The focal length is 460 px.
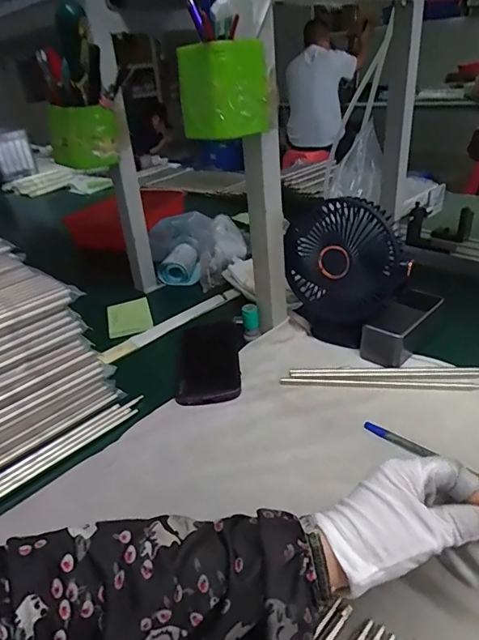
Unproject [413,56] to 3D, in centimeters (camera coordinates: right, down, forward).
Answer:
(26.0, -39.2, 68.4)

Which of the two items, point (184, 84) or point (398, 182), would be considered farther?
point (398, 182)

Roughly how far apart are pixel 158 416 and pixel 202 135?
1.005 ft

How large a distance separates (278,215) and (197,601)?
16.70 inches

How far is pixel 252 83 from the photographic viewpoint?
44.3 centimetres

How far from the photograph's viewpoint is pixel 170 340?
0.68 m

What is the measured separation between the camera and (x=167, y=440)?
18.95 inches

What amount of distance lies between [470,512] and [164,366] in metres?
0.41

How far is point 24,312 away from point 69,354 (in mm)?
68

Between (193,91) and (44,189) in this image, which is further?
(44,189)

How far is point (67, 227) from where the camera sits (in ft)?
3.83

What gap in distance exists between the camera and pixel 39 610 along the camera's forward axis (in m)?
0.24

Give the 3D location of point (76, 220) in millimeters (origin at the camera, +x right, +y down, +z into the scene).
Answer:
(-406, -247, 1143)

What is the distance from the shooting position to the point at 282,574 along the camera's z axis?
26.3 cm

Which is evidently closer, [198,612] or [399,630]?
[198,612]

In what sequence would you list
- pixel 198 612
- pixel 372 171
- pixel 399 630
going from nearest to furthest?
pixel 198 612, pixel 399 630, pixel 372 171

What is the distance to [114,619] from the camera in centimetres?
24.9

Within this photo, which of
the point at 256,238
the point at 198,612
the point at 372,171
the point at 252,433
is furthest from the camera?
the point at 372,171

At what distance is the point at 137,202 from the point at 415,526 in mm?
671

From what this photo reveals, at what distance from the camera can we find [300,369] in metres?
0.58

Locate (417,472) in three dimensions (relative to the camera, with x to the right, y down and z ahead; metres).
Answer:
(0.114, 0.098, 0.294)

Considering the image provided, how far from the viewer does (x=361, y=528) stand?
10.99 inches

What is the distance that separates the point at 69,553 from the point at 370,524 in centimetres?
17.6
